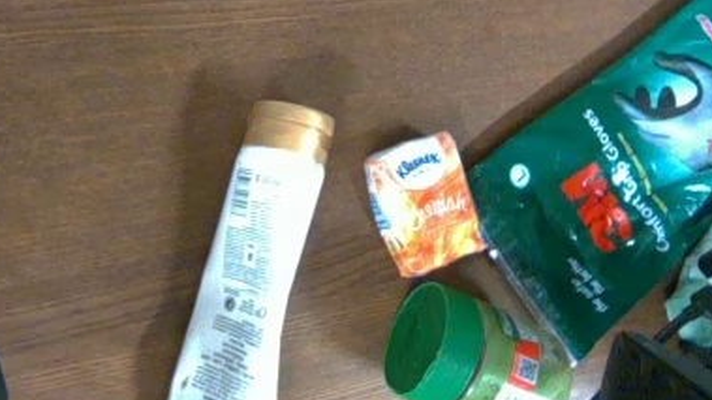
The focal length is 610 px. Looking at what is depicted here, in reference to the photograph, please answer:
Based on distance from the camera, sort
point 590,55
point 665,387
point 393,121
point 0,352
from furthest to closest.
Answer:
point 590,55 > point 393,121 > point 0,352 > point 665,387

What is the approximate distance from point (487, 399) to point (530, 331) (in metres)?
0.05

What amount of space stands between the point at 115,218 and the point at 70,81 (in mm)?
81

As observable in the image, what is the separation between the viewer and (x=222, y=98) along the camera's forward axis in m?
0.35

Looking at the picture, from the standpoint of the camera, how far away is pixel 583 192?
410 millimetres

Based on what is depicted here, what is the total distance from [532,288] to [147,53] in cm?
27.7

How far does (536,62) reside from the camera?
1.380 feet

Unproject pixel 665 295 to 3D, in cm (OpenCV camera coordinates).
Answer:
(21.4, 6.6, 44.6)

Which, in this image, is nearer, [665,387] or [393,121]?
[665,387]

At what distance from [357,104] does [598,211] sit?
0.17m

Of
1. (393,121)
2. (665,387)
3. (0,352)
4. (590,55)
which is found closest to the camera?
(665,387)

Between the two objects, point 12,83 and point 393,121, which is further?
point 393,121

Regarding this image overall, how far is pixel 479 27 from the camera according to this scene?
40.8cm

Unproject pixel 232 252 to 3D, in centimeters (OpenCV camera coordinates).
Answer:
(-6.6, 2.7, 32.1)

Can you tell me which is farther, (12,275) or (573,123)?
(573,123)

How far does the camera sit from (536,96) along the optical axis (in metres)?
0.42

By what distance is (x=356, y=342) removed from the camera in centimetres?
37.5

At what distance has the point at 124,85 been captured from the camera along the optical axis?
1.096 ft

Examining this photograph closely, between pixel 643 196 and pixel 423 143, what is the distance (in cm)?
16.6

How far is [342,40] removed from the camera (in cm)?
37.7

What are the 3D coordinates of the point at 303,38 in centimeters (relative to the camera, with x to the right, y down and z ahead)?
(-3.3, -10.0, 36.9)

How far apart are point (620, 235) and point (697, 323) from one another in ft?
0.22

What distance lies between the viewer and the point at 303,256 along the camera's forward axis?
365 millimetres
